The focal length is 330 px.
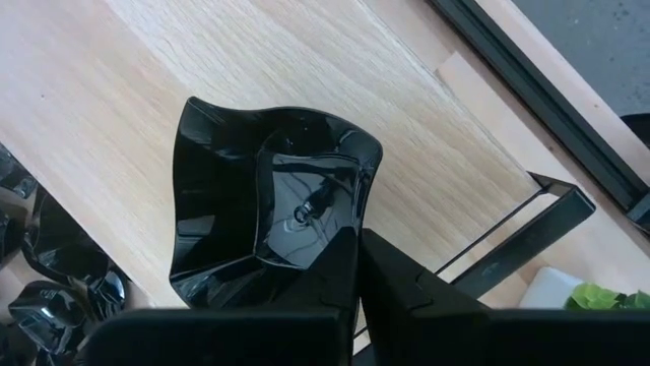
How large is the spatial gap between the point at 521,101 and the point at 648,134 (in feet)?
0.340

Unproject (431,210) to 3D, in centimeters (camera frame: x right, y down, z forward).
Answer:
(5.1, 1.3, 15.8)

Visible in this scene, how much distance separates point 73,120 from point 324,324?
214 mm

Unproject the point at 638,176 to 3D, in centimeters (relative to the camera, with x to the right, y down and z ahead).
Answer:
(24.8, -0.7, 25.7)

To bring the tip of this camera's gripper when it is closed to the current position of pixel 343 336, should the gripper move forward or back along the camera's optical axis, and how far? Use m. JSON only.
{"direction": "back", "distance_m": 0.073}

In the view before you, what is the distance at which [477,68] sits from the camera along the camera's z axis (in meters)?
0.275

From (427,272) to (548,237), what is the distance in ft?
0.230

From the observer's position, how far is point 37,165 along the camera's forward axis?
19.4 centimetres

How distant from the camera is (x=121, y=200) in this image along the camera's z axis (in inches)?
7.37

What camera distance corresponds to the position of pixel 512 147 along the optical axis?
10.99 inches

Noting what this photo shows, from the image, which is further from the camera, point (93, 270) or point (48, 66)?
point (93, 270)

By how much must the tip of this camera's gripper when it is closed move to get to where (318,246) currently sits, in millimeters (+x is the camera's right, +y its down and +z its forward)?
(-13, 4, 11)

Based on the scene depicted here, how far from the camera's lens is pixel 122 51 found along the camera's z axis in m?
0.173

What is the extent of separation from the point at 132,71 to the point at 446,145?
16.6 centimetres

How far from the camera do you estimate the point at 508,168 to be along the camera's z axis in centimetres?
14.8

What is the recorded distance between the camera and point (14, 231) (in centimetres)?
37.2

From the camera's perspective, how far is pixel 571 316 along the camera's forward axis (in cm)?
3.4

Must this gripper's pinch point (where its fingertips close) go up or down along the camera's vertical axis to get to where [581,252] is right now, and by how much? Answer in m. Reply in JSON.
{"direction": "down", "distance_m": 0.040}

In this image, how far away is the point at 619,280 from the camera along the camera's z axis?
0.277m

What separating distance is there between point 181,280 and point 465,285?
109mm

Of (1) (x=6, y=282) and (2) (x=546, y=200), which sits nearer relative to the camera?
(2) (x=546, y=200)

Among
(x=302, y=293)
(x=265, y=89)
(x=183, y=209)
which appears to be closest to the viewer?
(x=302, y=293)

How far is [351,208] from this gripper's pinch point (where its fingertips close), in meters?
0.013

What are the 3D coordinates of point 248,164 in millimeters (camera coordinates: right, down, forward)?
(-29, -8, 125)

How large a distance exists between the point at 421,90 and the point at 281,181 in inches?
3.09

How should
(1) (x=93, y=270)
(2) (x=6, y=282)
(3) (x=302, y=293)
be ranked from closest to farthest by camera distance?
1. (3) (x=302, y=293)
2. (1) (x=93, y=270)
3. (2) (x=6, y=282)

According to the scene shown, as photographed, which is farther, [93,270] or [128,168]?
[93,270]
